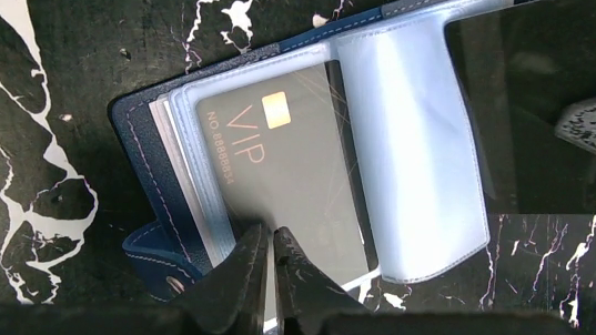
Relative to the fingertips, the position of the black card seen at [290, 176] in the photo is higher.
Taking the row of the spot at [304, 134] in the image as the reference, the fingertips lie below it.
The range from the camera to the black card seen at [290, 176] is 15.2 centimetres.
